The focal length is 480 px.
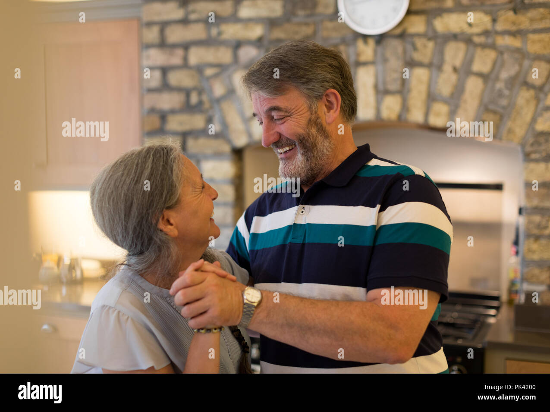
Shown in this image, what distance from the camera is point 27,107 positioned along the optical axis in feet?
8.44

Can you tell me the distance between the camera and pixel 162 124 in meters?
2.77

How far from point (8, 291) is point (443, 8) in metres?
2.40

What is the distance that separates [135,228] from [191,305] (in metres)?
0.25

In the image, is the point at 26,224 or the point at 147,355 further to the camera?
the point at 26,224

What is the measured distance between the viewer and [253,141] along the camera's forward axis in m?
2.65

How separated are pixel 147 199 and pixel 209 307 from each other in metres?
0.28

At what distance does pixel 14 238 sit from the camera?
2267 millimetres

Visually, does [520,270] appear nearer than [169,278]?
No

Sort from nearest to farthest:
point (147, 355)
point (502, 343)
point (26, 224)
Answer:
point (147, 355) → point (502, 343) → point (26, 224)

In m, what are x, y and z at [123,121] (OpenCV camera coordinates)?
(-0.89, -0.50, 2.81)

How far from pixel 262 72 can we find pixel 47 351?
2.27 metres

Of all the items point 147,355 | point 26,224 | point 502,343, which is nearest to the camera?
point 147,355

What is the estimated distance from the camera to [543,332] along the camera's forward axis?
7.29ft

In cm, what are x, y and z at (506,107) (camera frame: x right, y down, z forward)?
(110, -47, 226)

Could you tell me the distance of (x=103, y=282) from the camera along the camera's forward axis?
9.57 ft

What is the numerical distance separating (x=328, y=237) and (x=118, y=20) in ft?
7.45

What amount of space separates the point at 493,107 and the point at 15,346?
8.66 feet

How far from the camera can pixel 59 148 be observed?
9.40ft

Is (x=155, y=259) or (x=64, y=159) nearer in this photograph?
(x=155, y=259)

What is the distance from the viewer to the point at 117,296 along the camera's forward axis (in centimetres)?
101

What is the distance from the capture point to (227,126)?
2657mm

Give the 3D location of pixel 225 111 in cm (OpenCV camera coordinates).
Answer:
(-28, -52, 265)
